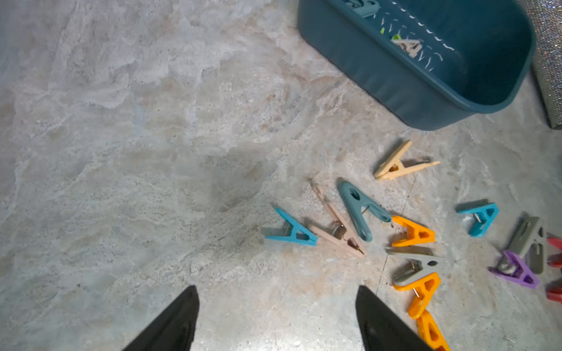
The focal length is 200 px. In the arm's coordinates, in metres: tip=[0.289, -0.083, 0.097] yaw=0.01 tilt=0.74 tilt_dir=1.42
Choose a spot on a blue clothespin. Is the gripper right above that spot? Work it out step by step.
Blue clothespin: at (292, 232)
Spot straight below the gripper: (263, 263)
Error right in the image ≈ 0.025 m
Error up in the image ≈ 0.025 m
Image right, in the arm's axes = (cos(yaw), sin(yaw)) = (cos(0.01), sin(0.01)) = (1.000, 0.010)
Image up, in the arm's axes = (-sin(yaw), cos(yaw)) = (-0.010, 1.000)
Move = error right × image right + error up × image up = 0.025 × (1.000, 0.010) + 0.025 × (-0.010, 1.000) = (0.025, 0.025) m
Target = tip + move = (0.289, -0.083) + (0.025, 0.025) = (0.314, -0.058) m
Distance to move = √(0.025² + 0.025²) = 0.035 m
Lined up (within 0.02 m)? 0.035 ≥ 0.02, so no
